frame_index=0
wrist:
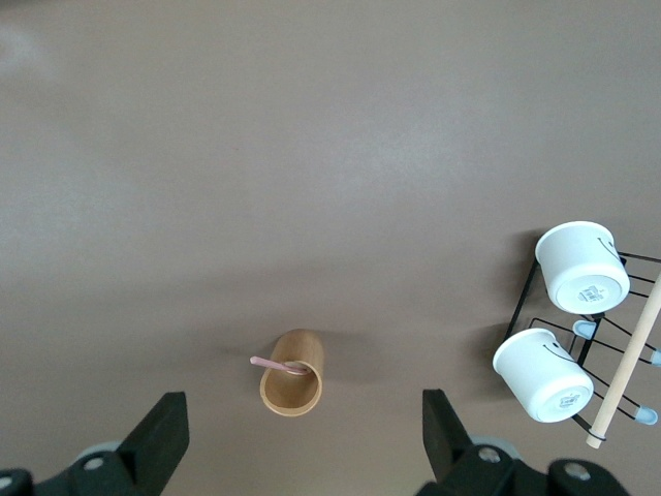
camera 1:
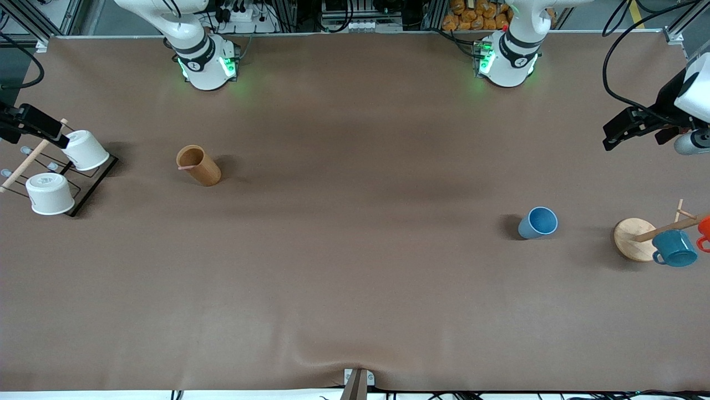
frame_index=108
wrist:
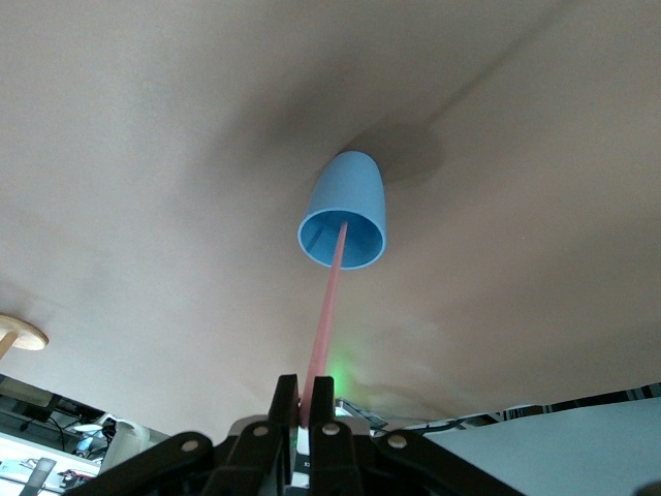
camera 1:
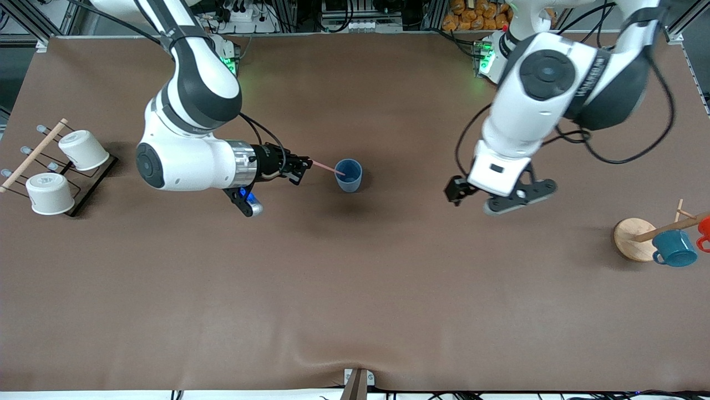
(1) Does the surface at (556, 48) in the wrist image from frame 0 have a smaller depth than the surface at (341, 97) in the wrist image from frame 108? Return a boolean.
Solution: false
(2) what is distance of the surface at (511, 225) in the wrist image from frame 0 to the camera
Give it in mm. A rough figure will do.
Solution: 614 millimetres
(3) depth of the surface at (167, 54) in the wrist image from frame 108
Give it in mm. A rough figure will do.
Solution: 353 millimetres
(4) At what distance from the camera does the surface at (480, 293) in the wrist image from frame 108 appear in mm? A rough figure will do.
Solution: 542 millimetres
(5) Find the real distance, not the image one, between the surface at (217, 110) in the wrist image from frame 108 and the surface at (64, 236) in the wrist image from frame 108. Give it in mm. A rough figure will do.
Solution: 349 millimetres
